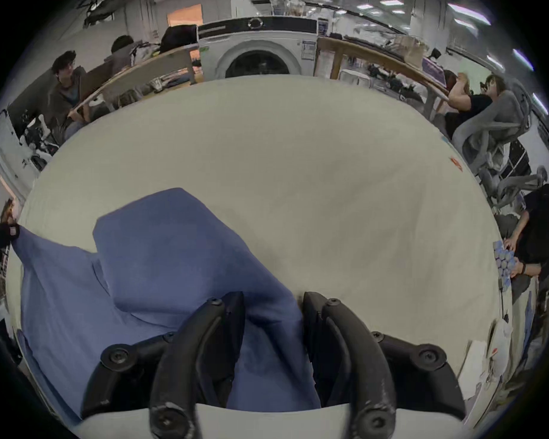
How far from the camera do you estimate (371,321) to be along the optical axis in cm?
10.0

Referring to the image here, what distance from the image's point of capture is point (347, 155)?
199mm

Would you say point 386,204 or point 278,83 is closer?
point 386,204

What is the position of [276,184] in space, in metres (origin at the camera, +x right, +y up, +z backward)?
(0.002, 0.034, -0.167)

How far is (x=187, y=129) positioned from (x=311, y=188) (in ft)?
0.76

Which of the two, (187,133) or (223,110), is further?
(223,110)

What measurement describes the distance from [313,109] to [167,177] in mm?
283

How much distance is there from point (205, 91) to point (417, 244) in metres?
0.57

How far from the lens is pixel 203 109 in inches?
11.25

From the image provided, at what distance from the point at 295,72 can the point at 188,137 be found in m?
0.81

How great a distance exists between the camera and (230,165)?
0.597 feet

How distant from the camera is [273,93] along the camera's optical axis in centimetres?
33.3

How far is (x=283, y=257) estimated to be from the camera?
5.02 inches

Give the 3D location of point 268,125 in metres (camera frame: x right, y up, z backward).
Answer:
(-0.009, 0.144, -0.234)

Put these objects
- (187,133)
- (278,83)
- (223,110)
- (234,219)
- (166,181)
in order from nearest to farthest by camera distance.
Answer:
(234,219) < (166,181) < (187,133) < (223,110) < (278,83)

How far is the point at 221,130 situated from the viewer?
0.749 ft

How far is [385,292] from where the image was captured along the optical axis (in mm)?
111

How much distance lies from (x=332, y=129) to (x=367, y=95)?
1.227 ft

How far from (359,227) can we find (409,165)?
0.17m

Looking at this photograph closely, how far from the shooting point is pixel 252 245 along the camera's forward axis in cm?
13.2

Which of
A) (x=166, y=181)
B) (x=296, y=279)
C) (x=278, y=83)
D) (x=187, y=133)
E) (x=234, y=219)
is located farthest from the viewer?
(x=278, y=83)

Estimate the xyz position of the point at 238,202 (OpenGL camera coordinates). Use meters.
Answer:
(-0.034, 0.016, -0.155)

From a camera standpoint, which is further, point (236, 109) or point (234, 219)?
point (236, 109)
